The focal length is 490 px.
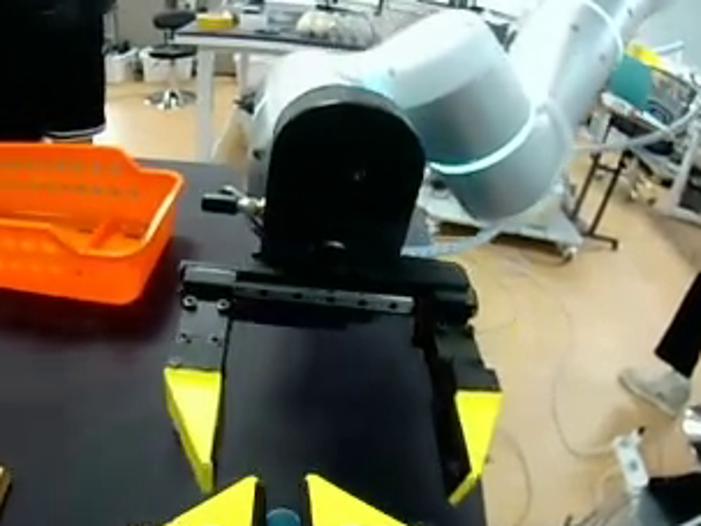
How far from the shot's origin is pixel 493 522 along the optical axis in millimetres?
1069

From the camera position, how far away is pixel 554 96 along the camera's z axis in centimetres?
34.3

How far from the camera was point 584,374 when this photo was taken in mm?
1572

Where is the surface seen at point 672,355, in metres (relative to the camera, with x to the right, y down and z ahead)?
(1.118, 0.286, 1.406)

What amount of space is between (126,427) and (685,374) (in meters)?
1.749

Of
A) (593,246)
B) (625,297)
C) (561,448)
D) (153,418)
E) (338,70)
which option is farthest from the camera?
(593,246)

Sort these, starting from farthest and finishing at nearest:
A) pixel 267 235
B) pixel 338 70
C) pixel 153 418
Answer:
pixel 338 70 → pixel 153 418 → pixel 267 235

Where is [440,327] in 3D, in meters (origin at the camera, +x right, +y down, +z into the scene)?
(0.041, 0.028, 0.217)

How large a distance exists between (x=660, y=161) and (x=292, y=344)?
4.152 meters

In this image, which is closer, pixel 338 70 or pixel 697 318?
pixel 338 70

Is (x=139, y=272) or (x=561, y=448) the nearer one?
(x=139, y=272)

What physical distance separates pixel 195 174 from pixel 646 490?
1027 mm

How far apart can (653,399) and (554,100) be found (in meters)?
1.610

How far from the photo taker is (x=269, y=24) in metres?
1.576

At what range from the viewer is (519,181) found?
1.127ft

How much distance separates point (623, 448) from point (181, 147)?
2376 mm

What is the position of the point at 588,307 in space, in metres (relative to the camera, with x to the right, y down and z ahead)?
(1.010, 0.167, 1.897)

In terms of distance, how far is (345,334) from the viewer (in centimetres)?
42.0

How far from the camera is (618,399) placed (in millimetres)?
1499

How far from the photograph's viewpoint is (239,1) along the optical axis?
6.800 ft

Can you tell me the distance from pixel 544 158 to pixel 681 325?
1.405 m

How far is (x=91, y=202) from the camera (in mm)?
465

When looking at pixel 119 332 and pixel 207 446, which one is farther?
pixel 119 332
